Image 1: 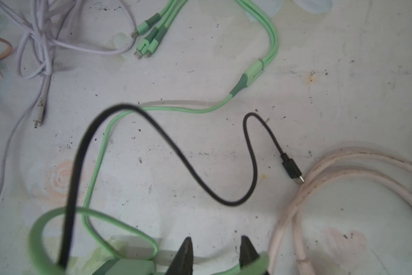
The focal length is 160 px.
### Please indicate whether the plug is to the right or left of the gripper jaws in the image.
right

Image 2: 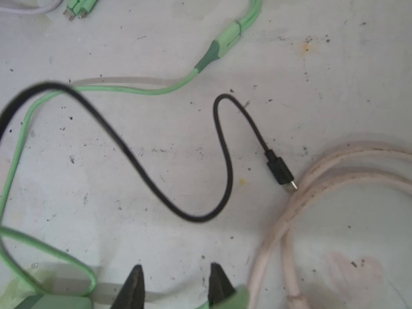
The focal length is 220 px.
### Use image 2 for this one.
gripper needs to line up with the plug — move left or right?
right

